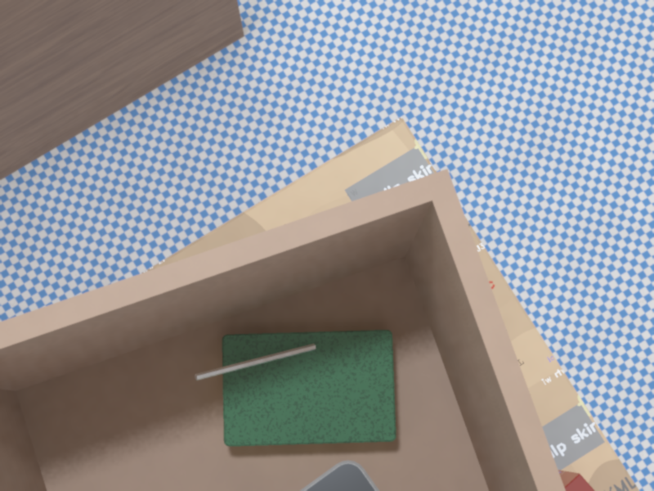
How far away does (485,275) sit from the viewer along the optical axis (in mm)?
661

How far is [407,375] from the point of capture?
0.870m

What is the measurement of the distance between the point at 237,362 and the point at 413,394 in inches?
4.72

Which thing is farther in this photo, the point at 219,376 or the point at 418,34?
the point at 418,34

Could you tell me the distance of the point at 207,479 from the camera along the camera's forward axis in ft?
2.820

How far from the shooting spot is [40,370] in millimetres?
800

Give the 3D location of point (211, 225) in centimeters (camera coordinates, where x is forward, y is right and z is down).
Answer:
(155.9, -13.8, -2.4)

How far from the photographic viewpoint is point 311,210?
0.888 metres

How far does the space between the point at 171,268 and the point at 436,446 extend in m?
0.280

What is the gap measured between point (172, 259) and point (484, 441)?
0.802 ft

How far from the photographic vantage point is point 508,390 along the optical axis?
2.141 ft

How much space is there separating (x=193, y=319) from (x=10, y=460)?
13.9 centimetres

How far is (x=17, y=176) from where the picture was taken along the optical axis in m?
1.566

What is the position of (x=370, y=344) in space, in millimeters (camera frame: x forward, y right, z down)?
(846, 28, 64)

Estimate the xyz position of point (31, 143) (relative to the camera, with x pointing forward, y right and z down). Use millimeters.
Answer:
(1507, -341, -117)

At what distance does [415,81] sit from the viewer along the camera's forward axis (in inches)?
62.41

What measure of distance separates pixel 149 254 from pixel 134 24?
1.031ft

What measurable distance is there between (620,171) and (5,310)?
75.2 centimetres

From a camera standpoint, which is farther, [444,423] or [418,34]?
[418,34]

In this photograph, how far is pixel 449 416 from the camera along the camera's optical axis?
86.6 centimetres

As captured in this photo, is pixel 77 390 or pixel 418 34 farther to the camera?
pixel 418 34
